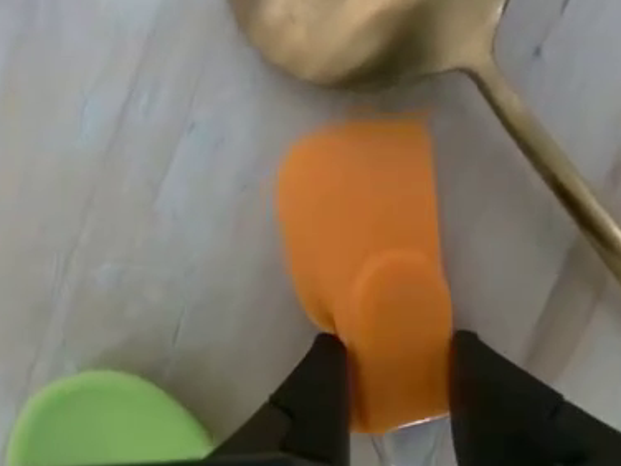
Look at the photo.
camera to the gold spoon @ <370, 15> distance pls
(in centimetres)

9.6

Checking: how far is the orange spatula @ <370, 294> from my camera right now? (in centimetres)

9.9

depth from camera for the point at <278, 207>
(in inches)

4.3

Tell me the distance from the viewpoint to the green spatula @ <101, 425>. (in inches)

4.3

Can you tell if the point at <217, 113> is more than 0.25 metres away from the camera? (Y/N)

N.

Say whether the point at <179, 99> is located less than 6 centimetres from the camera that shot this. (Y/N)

N.

